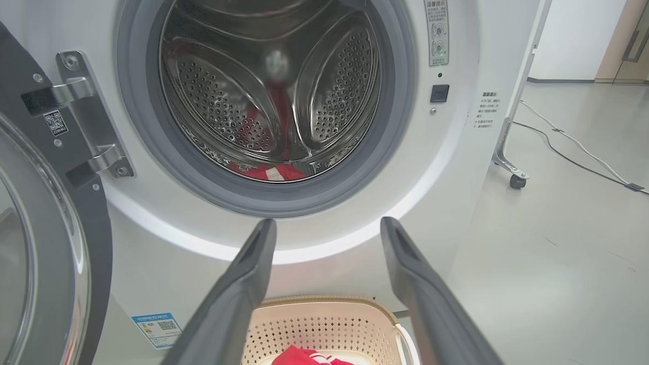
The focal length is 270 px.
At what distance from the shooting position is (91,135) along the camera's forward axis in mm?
279

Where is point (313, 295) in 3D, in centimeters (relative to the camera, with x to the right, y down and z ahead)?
(-1.9, 19.6, 46.2)

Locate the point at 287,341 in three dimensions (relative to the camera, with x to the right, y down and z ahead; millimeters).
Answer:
(-65, 286, 476)

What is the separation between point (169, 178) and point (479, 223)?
0.86 m

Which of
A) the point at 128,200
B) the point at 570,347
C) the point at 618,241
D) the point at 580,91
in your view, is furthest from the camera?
the point at 580,91

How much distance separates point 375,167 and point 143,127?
28.9 centimetres

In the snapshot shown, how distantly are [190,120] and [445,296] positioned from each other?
1.163 feet

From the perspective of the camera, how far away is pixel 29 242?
0.630 ft

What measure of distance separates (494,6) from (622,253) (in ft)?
2.91

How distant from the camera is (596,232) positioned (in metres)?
0.80

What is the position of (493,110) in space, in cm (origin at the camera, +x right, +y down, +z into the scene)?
(21.4, -9.0, 33.3)

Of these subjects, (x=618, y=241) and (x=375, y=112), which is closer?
(x=375, y=112)

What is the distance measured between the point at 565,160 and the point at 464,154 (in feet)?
4.15

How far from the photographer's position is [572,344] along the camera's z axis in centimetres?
50.8

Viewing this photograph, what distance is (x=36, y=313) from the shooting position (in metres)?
0.19

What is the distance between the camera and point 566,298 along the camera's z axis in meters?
0.60

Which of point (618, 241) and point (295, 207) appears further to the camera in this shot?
point (618, 241)

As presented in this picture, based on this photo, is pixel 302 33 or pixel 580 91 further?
pixel 580 91

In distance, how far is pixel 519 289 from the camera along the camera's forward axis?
0.63 meters

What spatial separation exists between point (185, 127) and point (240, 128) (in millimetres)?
68

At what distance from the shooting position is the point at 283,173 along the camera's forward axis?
1.303ft

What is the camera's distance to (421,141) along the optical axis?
361 mm

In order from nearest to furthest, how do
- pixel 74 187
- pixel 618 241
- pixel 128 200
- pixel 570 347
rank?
pixel 74 187, pixel 128 200, pixel 570 347, pixel 618 241
